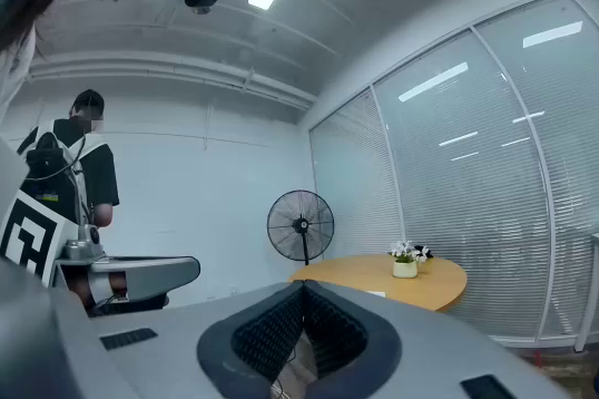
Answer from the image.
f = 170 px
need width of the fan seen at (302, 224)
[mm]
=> Just about 769 mm.
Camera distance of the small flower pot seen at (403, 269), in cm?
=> The small flower pot seen at (403, 269) sits about 72.3 cm away.
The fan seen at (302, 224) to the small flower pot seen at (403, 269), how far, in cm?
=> It comes to 123.1 cm.
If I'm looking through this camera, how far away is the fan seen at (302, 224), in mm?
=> Somewhere near 1845 mm.
